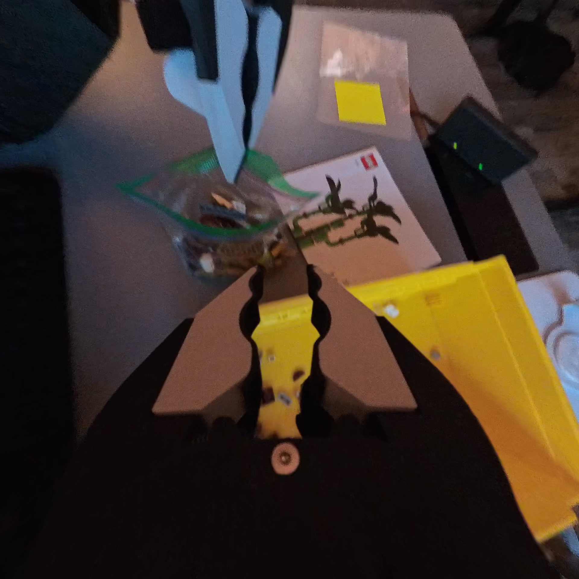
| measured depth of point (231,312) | 9.7 centimeters |
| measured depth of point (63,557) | 3.9 centimeters |
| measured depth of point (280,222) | 18.4 centimeters |
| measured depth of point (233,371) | 7.3 centimeters |
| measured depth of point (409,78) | 41.5 centimeters |
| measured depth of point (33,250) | 24.6 centimeters |
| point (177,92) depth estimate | 16.1 centimeters |
